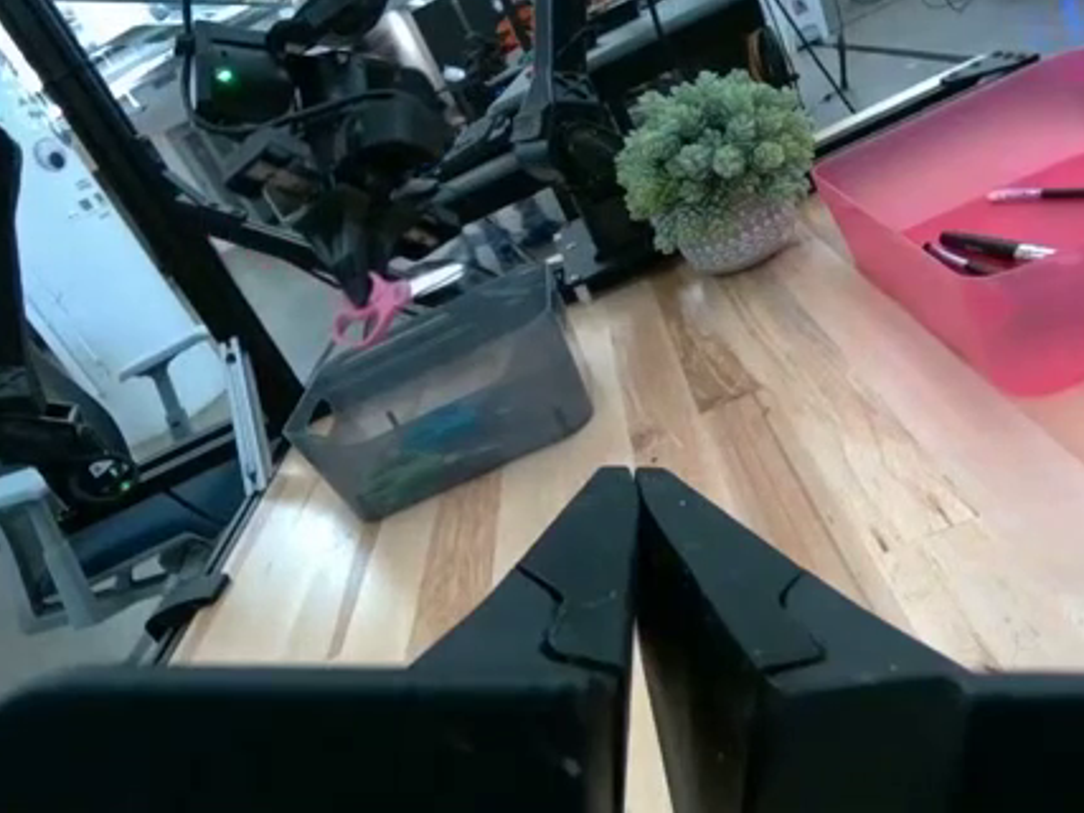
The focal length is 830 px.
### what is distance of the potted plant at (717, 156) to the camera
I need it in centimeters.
56.4 centimeters

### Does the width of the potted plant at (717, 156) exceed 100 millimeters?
yes

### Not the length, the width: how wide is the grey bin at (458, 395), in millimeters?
191 millimeters

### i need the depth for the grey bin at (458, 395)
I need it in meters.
0.527 meters

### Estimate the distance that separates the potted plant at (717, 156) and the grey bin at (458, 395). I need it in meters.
0.238 meters

